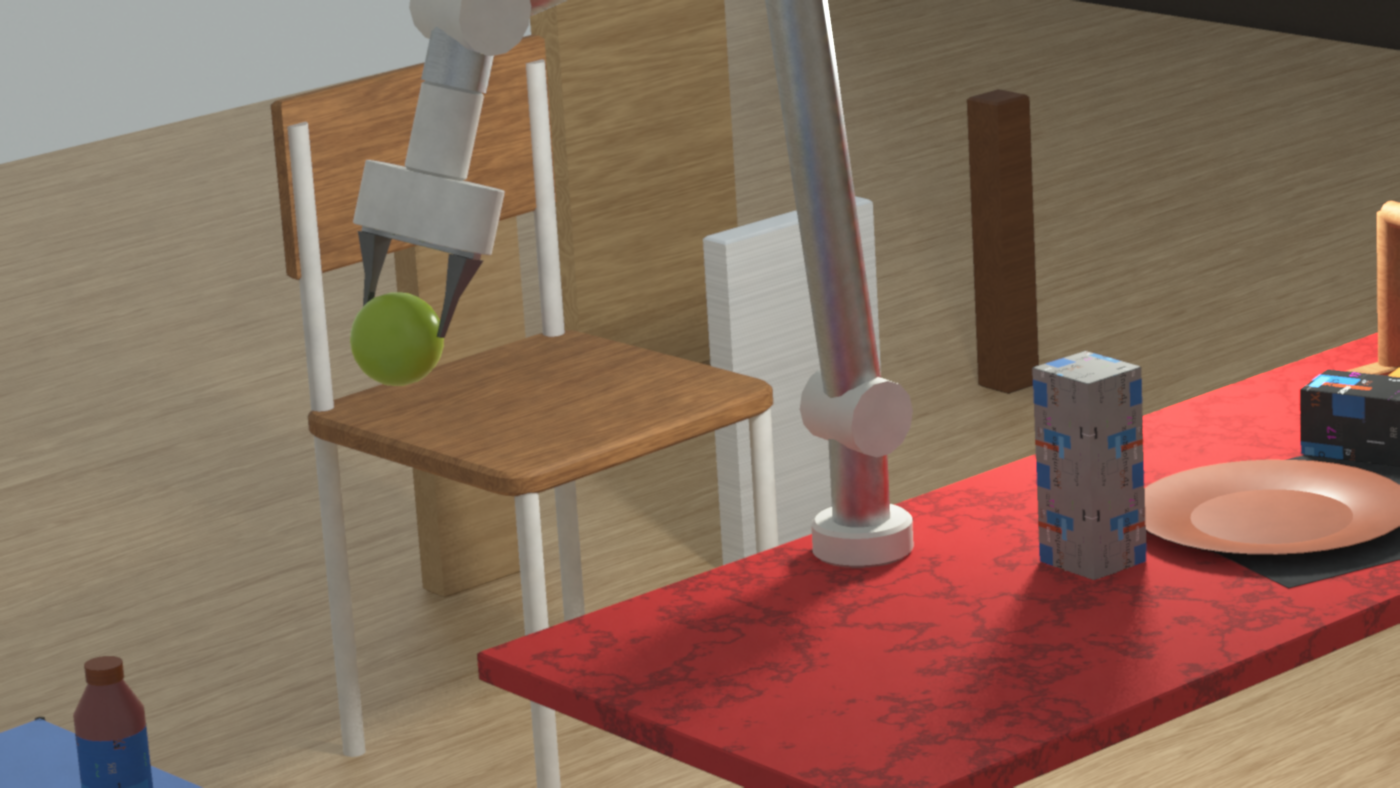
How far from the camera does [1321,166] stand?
295.83 inches

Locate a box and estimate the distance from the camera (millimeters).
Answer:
[1090,464], 3724 millimeters

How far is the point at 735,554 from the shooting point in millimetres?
5593

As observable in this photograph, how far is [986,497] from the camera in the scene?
3.998 metres

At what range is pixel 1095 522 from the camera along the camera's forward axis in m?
3.744

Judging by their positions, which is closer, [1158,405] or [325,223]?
[325,223]

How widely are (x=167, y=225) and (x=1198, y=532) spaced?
406.9 cm

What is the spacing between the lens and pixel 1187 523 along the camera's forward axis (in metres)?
3.872

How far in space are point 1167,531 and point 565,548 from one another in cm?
156.7

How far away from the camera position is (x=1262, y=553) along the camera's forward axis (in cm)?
375.4

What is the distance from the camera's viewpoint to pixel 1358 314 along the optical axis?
6613 millimetres

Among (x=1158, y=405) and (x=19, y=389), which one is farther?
(x=19, y=389)

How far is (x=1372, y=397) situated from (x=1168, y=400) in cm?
224.3

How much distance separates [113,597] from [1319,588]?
95.52 inches

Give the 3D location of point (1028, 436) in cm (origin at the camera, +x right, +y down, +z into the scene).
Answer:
(50.0, 6.5, 611.8)

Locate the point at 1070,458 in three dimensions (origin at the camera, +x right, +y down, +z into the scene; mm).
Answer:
(345, 60, 3744)

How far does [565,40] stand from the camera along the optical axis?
624.8 centimetres
